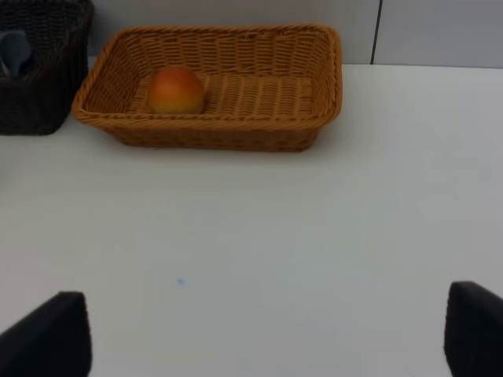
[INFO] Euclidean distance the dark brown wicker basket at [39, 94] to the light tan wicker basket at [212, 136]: 20.2 centimetres.
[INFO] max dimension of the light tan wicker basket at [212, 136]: 30.1 centimetres.
